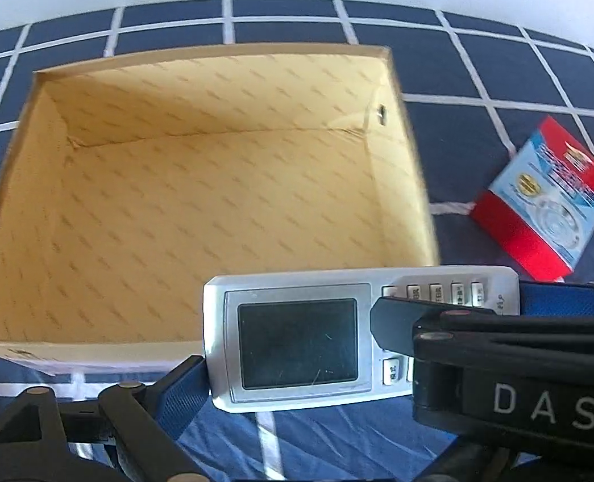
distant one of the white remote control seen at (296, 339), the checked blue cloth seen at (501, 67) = checked blue cloth
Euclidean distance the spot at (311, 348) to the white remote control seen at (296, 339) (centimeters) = 0.6
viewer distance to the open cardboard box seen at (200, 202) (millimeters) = 372
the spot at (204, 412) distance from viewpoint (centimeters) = 30.5
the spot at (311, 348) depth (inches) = 5.5
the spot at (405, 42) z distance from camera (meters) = 0.503
